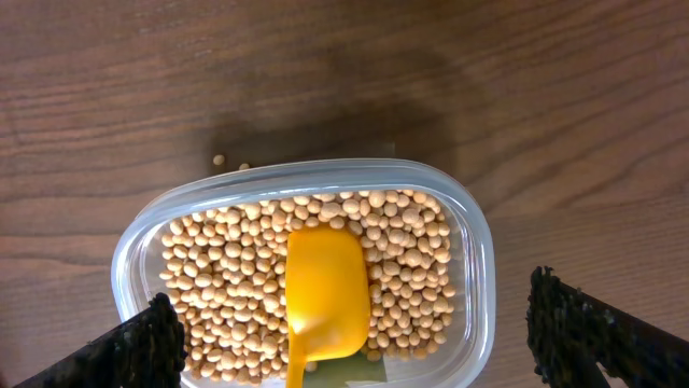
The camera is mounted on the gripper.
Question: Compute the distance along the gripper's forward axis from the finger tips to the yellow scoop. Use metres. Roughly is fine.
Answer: 0.05 m

